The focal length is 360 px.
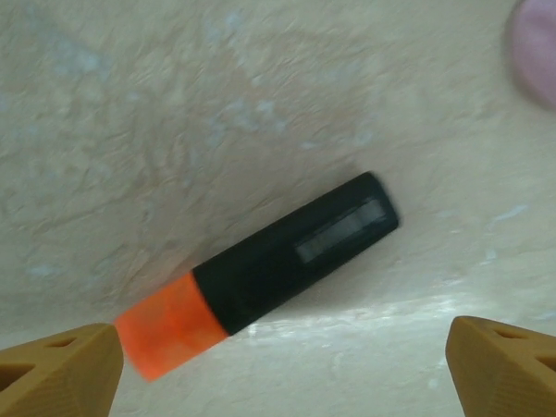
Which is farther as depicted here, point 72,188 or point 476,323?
point 72,188

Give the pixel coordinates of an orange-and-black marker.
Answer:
[263, 272]

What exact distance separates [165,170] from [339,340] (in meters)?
0.091

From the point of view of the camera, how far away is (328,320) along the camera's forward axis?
13.8cm

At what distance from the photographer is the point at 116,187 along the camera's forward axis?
12.8 centimetres

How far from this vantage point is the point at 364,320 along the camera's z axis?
13.9 cm

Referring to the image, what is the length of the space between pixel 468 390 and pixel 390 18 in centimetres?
12.2

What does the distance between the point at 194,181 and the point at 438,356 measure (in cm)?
11.7

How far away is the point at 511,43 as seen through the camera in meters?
0.135

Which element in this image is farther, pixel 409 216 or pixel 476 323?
pixel 409 216

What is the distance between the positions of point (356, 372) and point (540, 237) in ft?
0.295

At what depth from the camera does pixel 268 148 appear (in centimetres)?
13.1

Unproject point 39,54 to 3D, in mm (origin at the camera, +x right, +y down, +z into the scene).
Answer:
(-82, -53, 123)

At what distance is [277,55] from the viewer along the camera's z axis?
12.9cm

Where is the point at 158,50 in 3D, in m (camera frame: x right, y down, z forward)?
(-0.042, -0.055, 0.126)

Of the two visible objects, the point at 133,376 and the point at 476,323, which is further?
the point at 133,376

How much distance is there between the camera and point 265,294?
119 millimetres

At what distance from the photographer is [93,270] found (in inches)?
5.12
